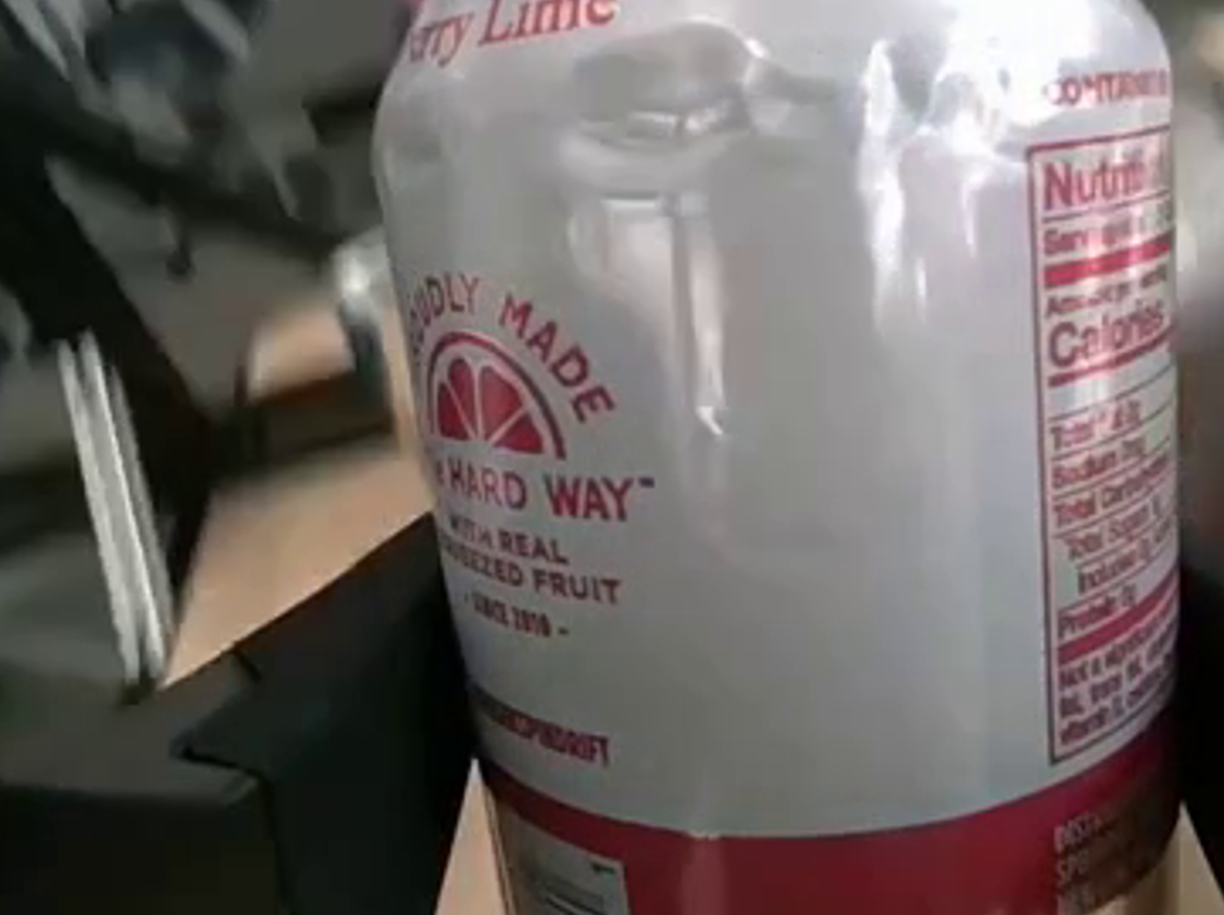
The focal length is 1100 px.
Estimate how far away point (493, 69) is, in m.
0.072
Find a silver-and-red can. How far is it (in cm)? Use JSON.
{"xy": [791, 337], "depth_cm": 6.9}
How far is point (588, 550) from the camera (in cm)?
7.4
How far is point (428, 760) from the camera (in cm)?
8.1
